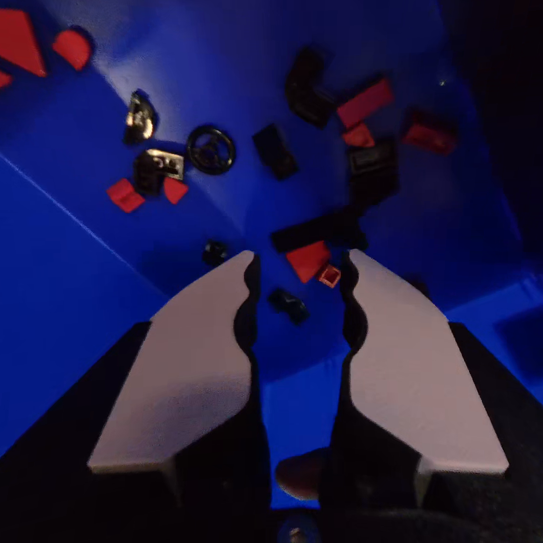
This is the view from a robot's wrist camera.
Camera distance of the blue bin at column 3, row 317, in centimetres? 11.1 centimetres
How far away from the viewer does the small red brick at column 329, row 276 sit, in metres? 0.150 metres
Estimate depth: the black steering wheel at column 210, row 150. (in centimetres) 12.2 centimetres
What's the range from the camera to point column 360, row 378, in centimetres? 7.6 centimetres
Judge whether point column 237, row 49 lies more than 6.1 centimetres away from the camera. Yes
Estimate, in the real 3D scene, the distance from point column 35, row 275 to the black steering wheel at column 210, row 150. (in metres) 0.066 metres
